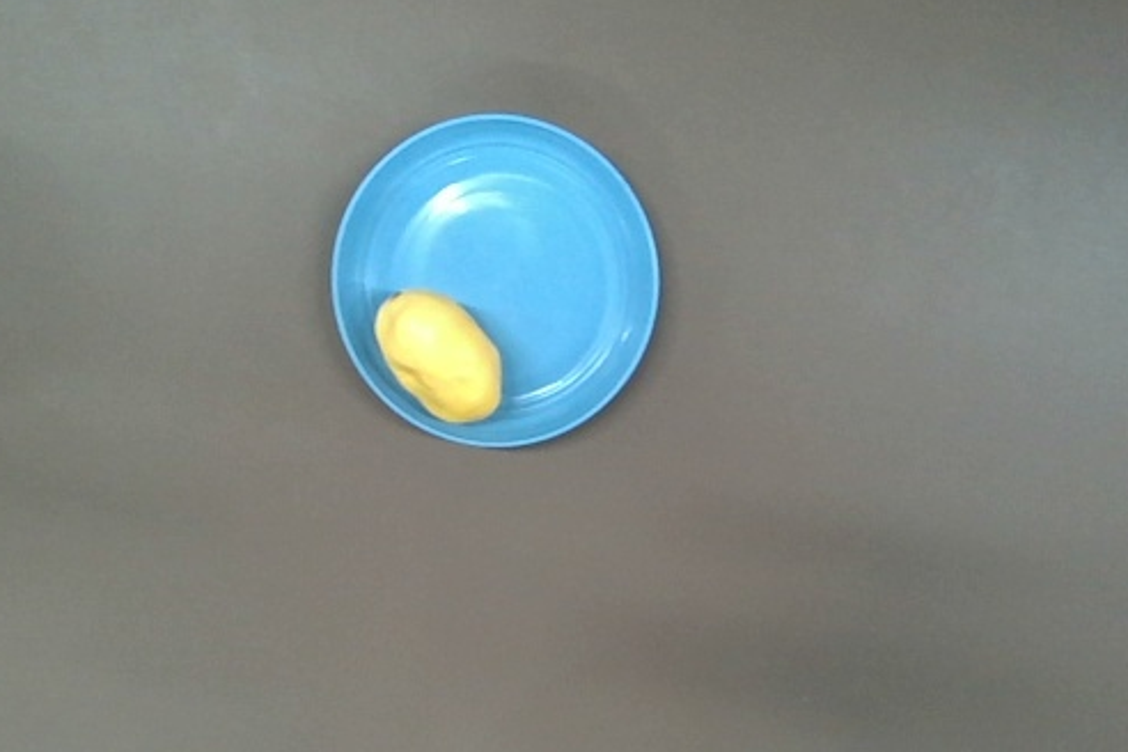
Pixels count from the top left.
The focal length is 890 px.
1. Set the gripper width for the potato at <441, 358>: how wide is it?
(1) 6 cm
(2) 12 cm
(1)
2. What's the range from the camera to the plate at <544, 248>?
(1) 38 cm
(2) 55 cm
(2)
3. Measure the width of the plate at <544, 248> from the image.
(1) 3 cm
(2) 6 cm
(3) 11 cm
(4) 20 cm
(4)
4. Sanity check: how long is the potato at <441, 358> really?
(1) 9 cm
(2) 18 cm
(1)
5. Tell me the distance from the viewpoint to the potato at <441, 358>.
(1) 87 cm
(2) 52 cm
(2)
